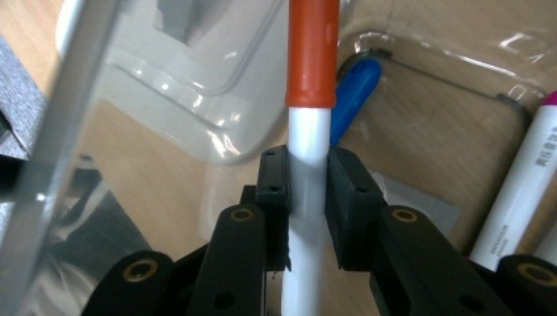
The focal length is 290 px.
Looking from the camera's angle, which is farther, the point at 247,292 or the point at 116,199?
the point at 116,199

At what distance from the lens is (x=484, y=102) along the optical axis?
150 millimetres

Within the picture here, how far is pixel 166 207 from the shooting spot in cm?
19.4

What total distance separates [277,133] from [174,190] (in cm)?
8.2

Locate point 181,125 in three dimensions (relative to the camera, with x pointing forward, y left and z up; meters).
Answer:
(0.184, 0.062, 0.020)

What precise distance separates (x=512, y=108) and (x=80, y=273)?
0.979ft

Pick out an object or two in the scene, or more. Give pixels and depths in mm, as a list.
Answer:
- blue marker [351, 92]: 146 mm
- orange-red cap [311, 59]: 92 mm
- magenta cap [551, 99]: 133 mm

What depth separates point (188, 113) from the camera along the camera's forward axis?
18.2cm

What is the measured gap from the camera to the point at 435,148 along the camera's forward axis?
15.6 centimetres

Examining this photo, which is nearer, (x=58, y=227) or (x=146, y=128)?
(x=146, y=128)

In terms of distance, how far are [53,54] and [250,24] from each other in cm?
15.6

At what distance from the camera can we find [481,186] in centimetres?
15.2

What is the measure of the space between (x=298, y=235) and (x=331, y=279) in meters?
0.09

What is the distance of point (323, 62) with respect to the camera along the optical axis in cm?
9.3

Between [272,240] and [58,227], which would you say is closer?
[272,240]

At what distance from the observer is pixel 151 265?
0.06 meters

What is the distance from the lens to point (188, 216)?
0.19 meters

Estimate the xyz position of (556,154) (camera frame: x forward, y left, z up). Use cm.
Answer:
(12.9, -12.7, 0.1)
